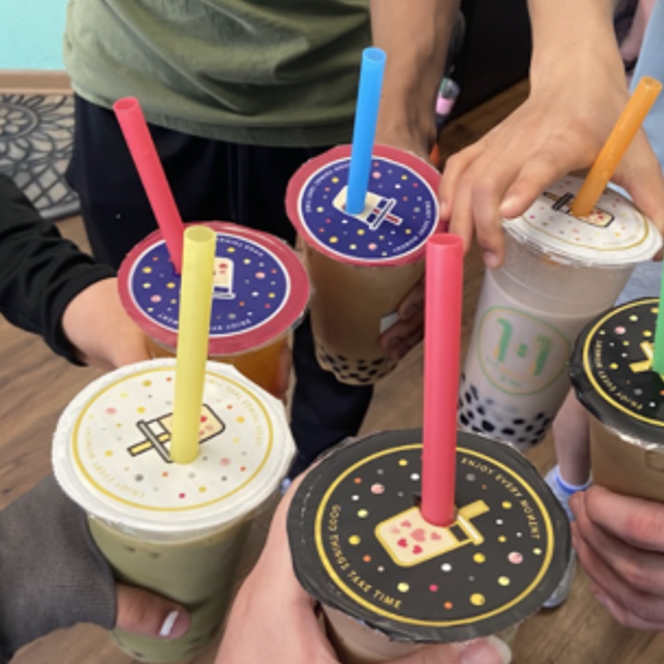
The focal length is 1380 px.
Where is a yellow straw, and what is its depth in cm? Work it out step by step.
Position in the image: (193, 341)
Edges: (184, 461), (202, 226)
Size in pixels = sqrt((202 - 184)**2 + (461 - 226)**2) = 236 px
Real size ~ 8.9 cm
Distance = focal length * real size / size in pixels = 1380 * 8.9 / 236 = 52.0 cm
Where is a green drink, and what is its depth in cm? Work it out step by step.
Position in the image: (169, 494)
Edges: (160, 359), (186, 656)
Size in pixels = sqrt((186 - 160)**2 + (656 - 359)**2) = 298 px
Real size ~ 12.4 cm
Distance = focal length * real size / size in pixels = 1380 * 12.4 / 298 = 57.4 cm
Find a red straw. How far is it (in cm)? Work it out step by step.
Position in the image: (442, 376)
Edges: (437, 525), (446, 234)
Size in pixels = sqrt((446 - 437)**2 + (525 - 234)**2) = 291 px
Real size ~ 10.2 cm
Distance = focal length * real size / size in pixels = 1380 * 10.2 / 291 = 48.4 cm
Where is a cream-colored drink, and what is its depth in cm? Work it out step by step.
Position in the image: (544, 309)
Edges: (481, 431), (608, 191)
Size in pixels = sqrt((608 - 481)**2 + (431 - 191)**2) = 272 px
Real size ~ 13.4 cm
Distance = focal length * real size / size in pixels = 1380 * 13.4 / 272 = 68.0 cm
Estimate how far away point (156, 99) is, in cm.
84.9
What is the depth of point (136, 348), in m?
0.652
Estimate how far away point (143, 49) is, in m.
0.843
